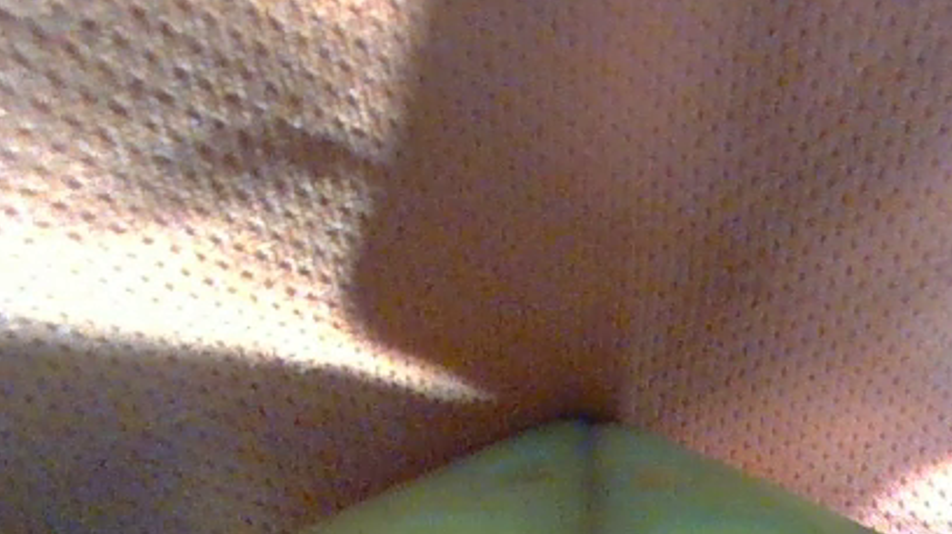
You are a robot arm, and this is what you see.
Query: What's the distance from the claw tips to the cloth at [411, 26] (cm)? Leave out the unit.
Result: 5.2
